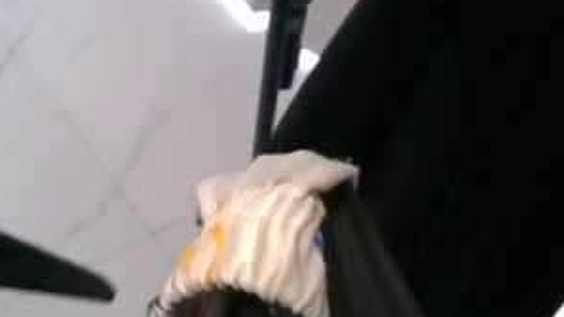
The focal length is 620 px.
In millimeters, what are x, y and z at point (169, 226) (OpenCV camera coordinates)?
(-210, 127, 1121)

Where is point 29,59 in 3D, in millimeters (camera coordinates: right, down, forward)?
(-567, -221, 1345)

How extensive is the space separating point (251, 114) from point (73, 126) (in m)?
0.371

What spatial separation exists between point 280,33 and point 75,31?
0.878 m

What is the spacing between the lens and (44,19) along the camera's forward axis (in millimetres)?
1428

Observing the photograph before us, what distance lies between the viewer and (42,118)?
49.06 inches

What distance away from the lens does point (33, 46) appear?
4.499ft

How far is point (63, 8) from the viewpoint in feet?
4.781

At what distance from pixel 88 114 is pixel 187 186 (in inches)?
10.81

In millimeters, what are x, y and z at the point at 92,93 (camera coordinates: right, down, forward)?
(-411, -139, 1302)

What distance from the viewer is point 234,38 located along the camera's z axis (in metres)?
1.444

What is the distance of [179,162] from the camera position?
3.985ft

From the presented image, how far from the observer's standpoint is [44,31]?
140.6 centimetres

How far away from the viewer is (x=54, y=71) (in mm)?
1329

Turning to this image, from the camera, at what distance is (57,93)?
129.2cm
